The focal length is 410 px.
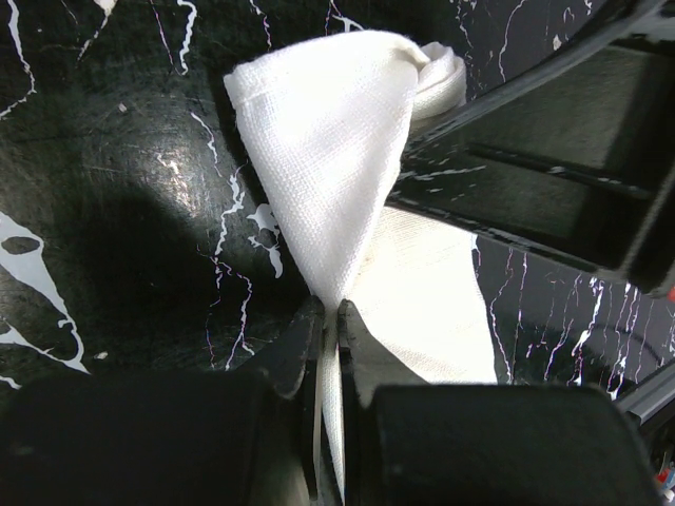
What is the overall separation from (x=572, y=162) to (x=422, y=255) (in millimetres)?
61

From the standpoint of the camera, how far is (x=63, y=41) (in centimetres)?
9.8

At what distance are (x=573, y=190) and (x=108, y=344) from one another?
0.140m

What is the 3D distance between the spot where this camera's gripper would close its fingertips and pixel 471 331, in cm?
6.6

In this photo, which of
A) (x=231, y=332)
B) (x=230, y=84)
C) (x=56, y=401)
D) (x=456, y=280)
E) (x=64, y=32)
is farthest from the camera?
(x=456, y=280)

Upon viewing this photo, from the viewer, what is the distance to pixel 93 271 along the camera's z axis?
11.3cm

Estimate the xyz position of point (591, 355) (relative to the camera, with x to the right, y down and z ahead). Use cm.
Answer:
(18.0, 7.1, 29.1)

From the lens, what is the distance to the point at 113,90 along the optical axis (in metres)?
0.106

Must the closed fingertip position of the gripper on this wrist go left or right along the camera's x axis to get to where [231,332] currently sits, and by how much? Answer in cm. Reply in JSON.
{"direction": "left", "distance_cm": 3.5}

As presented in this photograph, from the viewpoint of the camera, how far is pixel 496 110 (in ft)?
0.366

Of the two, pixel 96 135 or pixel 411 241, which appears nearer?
pixel 96 135

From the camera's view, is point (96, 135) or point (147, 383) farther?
point (96, 135)

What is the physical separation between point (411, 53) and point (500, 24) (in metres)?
0.074

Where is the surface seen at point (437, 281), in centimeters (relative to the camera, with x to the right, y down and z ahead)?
(3.9, 1.0, 16.2)

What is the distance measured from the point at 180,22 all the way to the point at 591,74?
0.358 feet

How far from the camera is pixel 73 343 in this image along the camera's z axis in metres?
0.115

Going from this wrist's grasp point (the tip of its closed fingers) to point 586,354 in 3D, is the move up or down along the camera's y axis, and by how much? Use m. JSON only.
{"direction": "down", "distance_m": 0.050}

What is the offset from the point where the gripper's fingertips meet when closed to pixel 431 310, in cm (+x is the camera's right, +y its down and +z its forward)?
(3.9, 0.2, 1.5)

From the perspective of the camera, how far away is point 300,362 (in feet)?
0.290

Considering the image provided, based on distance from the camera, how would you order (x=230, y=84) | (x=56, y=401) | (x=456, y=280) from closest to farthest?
1. (x=56, y=401)
2. (x=230, y=84)
3. (x=456, y=280)

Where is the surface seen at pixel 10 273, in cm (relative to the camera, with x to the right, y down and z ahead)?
(-8.4, 0.4, 10.3)

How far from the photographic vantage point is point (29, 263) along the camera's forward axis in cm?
10.5

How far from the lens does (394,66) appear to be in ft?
0.401

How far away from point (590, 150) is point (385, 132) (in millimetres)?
55

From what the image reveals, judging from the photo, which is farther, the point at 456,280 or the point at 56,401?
the point at 456,280

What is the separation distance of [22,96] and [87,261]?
4.3 cm

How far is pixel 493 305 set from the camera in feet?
0.703
